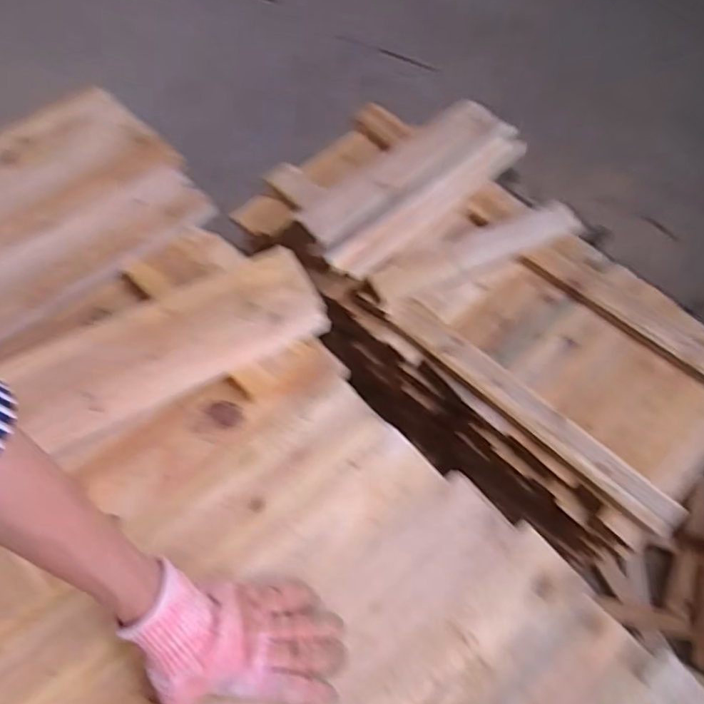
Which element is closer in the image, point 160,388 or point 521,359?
point 160,388

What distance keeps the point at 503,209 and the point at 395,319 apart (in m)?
0.37

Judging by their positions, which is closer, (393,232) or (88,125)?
(88,125)

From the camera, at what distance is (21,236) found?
0.60 meters

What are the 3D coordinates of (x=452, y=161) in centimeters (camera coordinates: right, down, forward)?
(19.6, -37.2, 118.6)

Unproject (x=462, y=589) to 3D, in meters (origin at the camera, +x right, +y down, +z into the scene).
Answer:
(0.102, 0.223, 0.496)

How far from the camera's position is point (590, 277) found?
1.21 m

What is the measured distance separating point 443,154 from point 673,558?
1.49 meters

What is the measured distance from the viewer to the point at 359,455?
55.4 centimetres

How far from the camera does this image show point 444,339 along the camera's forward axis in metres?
1.07

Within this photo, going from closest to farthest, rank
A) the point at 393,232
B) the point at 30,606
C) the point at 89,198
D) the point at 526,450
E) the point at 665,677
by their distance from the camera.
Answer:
the point at 30,606 → the point at 665,677 → the point at 89,198 → the point at 526,450 → the point at 393,232

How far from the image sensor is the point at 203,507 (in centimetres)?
50.8

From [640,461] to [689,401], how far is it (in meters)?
0.16

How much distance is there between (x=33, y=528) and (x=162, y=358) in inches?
9.09

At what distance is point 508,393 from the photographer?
1.04m

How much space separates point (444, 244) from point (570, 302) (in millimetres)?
288

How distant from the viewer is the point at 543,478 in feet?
3.32

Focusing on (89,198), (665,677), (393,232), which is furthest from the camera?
(393,232)

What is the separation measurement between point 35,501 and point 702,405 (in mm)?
1143

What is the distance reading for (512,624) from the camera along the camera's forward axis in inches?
19.18

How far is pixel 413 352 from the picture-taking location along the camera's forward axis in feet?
3.52

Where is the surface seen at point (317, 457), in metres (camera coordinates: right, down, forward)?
(-0.036, 0.109, 0.548)

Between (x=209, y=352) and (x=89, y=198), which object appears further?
(x=89, y=198)
